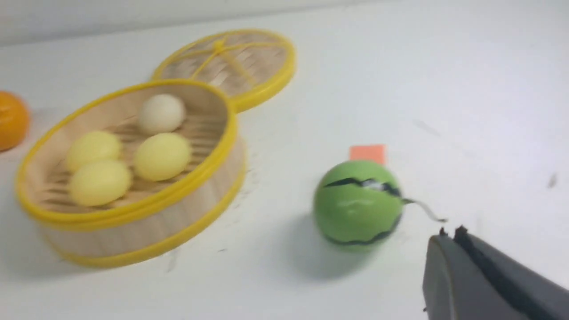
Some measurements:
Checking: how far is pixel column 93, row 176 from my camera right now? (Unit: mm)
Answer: 378 mm
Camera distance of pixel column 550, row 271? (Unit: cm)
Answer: 31.1 cm
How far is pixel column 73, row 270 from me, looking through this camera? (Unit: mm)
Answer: 376 mm
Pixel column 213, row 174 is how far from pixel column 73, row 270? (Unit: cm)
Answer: 15.7 cm
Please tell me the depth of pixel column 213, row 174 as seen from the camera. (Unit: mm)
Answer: 374 mm
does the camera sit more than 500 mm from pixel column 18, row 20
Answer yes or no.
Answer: Yes
